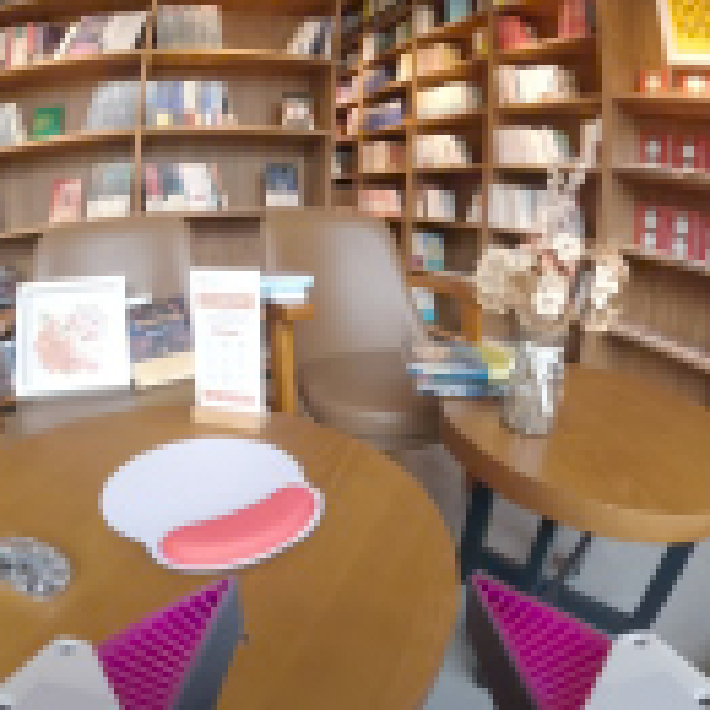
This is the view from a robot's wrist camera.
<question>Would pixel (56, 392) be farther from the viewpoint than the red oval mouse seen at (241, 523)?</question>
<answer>yes</answer>
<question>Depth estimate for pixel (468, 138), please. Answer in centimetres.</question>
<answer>approx. 297.6 centimetres</answer>
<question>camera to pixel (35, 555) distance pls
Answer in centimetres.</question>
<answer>approx. 32.7 centimetres</answer>
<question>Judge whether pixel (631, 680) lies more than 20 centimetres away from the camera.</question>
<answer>no</answer>
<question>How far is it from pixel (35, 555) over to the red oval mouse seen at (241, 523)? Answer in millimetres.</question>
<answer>approx. 205 millimetres</answer>
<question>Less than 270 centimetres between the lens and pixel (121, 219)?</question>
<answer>yes</answer>
